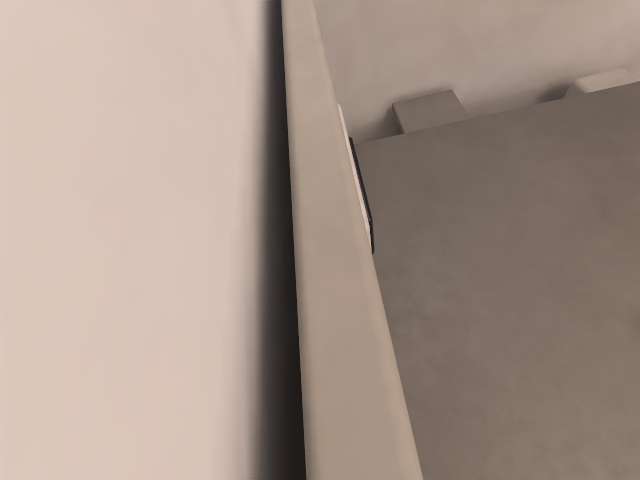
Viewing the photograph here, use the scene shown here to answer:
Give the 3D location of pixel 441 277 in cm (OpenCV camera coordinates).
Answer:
(35.8, 11.0, 83.1)

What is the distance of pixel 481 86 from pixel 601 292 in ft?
3.77

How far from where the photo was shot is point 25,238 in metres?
0.07

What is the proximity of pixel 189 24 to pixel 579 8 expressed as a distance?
5.746 feet

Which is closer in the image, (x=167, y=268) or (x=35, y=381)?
(x=35, y=381)

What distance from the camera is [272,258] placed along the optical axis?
256 mm

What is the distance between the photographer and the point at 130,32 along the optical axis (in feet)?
0.38

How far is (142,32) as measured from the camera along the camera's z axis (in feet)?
0.41

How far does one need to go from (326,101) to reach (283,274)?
0.593 ft

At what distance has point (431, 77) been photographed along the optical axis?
4.466ft

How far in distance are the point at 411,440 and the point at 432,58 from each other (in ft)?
5.09

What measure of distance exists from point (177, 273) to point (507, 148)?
4.067 feet

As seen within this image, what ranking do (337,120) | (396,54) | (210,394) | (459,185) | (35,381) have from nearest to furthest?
(35,381), (210,394), (337,120), (459,185), (396,54)

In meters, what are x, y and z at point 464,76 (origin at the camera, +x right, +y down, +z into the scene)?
(0.703, -0.796, 1.373)

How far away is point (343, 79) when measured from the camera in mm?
1329

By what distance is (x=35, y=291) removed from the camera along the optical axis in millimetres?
65

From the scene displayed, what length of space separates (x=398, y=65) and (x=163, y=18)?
141.8 centimetres

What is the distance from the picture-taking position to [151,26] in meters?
0.13

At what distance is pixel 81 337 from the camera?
7.3 cm

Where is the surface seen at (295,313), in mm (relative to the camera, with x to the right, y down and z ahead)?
(-26, 79, 303)

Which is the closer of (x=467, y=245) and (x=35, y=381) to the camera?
(x=35, y=381)

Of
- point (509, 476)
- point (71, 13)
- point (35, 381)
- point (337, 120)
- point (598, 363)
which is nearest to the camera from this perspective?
point (35, 381)
